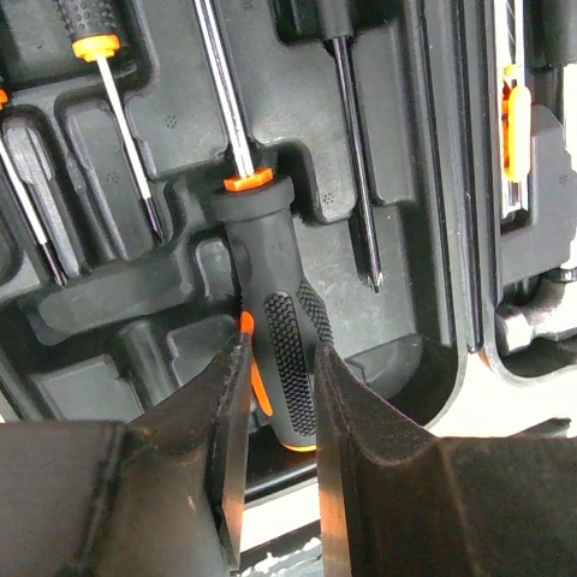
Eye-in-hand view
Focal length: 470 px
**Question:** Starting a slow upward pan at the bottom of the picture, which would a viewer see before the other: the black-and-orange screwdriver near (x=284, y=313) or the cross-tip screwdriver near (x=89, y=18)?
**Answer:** the black-and-orange screwdriver

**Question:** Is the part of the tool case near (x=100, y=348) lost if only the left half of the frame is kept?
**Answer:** no

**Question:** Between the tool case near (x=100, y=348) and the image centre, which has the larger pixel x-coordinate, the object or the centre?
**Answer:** the centre

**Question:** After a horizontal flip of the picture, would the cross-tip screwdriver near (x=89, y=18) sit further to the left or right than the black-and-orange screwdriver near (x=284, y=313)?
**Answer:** right

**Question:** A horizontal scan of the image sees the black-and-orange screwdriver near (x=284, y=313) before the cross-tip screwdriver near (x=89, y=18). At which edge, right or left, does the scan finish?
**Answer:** left

